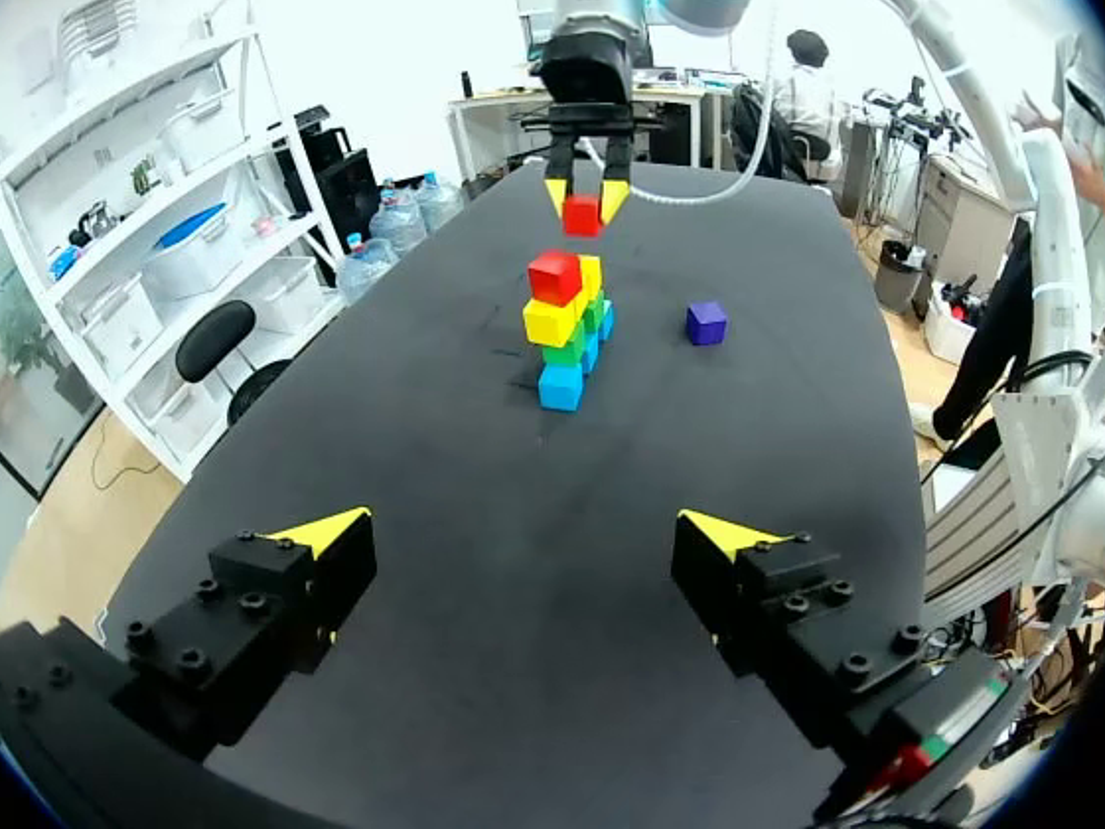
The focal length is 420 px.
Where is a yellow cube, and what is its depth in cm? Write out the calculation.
Location: (549, 324)
Edges: (526, 324), (577, 322)
Size in the image = √((577 - 526)² + (324 - 322)²) = 51 px
Actual size ≈ 4.1 cm
Distance from the camera = focal length · actual size / size in the image = 420 · 4.1 / 51 = 33.8 cm
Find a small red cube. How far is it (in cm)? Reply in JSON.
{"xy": [579, 206], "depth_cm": 33.2}
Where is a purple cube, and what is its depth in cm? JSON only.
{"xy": [707, 320], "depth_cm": 36.8}
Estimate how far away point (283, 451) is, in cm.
37.0
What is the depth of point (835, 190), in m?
2.107
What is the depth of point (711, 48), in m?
2.029
